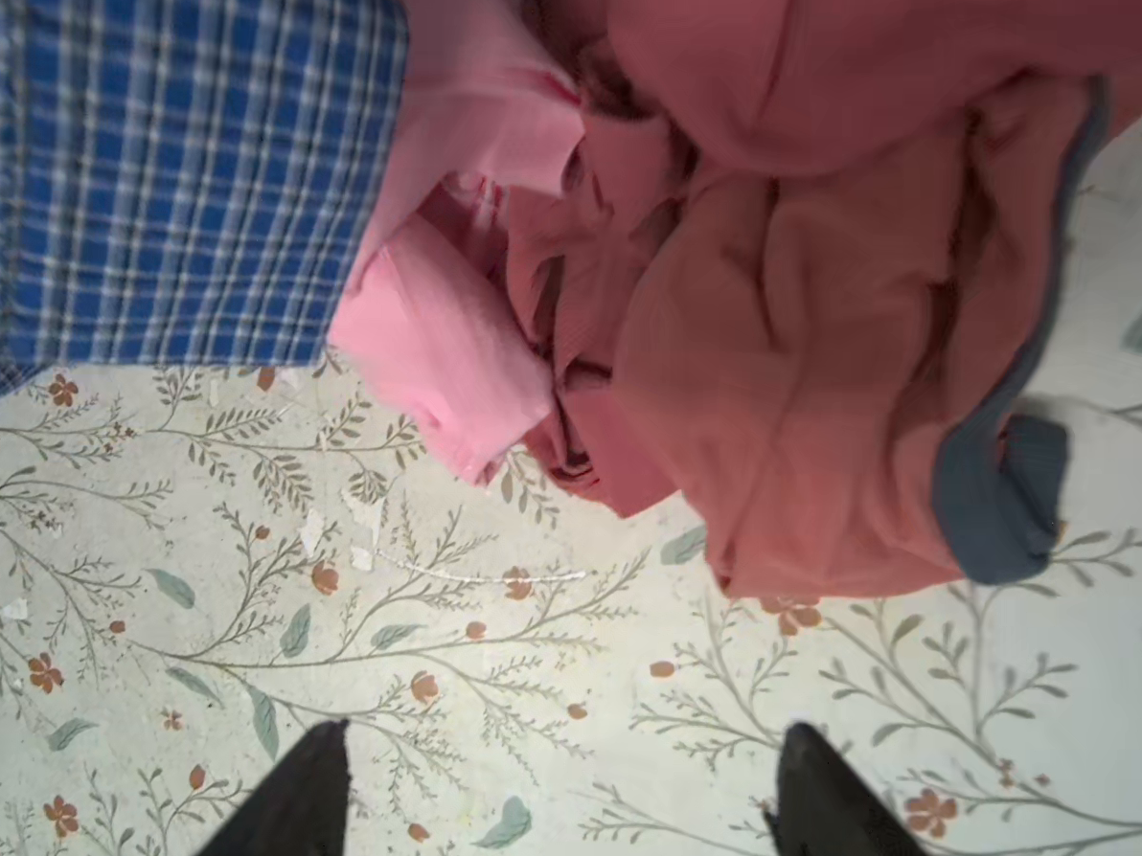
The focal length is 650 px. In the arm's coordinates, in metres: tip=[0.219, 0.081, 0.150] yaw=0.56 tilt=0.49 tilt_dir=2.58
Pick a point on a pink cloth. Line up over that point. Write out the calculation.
Pink cloth: at (427, 335)
Where the gripper would land: (646, 527)
Offset right in the image ≈ -0.058 m
Offset up in the image ≈ 0.062 m
Image right, in the arm's axes = (cos(yaw), sin(yaw)) = (cos(0.56), sin(0.56)) = (0.847, 0.531)
Image up, in the arm's axes = (-sin(yaw), cos(yaw)) = (-0.531, 0.847)
Move = offset right · image right + offset up · image up = -0.058 · (0.847, 0.531) + 0.062 · (-0.531, 0.847) = (-0.082, 0.022) m
Target = tip + move = (0.219, 0.081) + (-0.082, 0.022) = (0.137, 0.103) m
Distance to move = √((-0.082)² + 0.022²) = 0.085 m
Lined up before the move (within 0.02 m)? 0.085 ≥ 0.02, so no
